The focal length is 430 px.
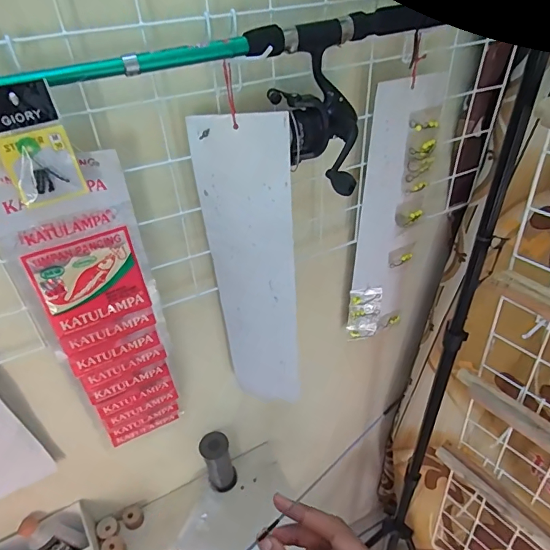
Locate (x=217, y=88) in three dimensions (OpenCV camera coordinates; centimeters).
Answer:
(-5.4, -17.6, 40.9)

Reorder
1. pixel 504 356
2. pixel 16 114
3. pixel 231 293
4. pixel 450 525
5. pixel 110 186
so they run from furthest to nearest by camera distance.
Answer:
pixel 450 525 > pixel 504 356 > pixel 231 293 > pixel 110 186 > pixel 16 114

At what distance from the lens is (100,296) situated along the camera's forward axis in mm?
451

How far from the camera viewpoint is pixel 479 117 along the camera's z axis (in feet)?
1.949

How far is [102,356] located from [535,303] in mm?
465

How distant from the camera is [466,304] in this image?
54.0 centimetres

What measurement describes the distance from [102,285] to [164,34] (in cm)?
24.6

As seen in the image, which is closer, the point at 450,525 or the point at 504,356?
the point at 504,356

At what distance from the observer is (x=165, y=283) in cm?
51.0

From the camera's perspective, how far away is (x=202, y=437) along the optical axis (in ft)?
2.401

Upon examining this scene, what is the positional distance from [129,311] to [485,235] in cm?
39.9

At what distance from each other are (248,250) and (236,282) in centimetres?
5.3

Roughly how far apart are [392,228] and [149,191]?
331mm

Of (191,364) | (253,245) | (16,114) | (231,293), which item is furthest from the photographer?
(191,364)

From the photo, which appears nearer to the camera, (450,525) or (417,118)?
(417,118)

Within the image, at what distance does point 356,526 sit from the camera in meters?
1.347

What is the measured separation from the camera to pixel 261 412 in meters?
0.778

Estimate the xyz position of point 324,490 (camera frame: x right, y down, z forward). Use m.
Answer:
(0.119, 0.518, 1.040)

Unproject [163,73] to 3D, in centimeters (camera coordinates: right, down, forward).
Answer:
(-10.0, -18.0, 38.8)

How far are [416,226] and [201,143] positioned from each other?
13.72 inches

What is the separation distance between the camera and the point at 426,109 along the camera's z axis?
0.521 meters

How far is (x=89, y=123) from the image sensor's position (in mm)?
379

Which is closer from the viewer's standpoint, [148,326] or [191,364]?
[148,326]
